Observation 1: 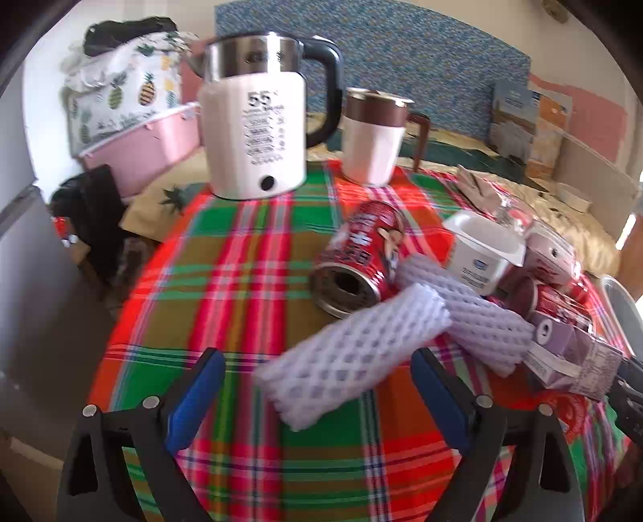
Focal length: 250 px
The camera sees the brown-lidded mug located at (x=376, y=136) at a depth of 268 millimeters.
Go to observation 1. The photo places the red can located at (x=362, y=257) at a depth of 140 millimeters.
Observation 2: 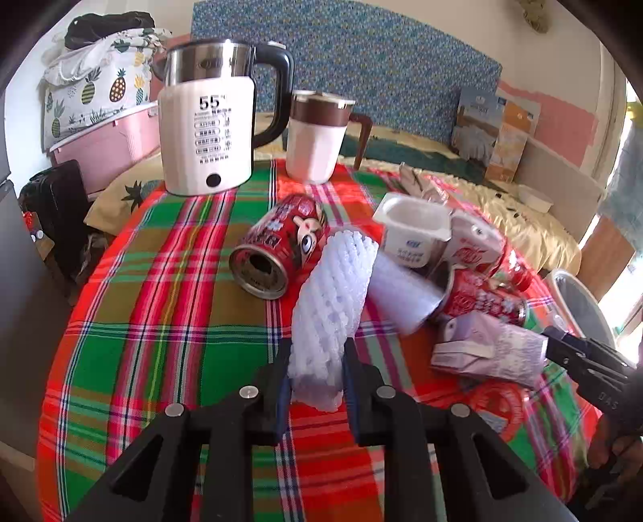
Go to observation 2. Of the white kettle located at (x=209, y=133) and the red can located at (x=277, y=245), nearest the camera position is the red can.
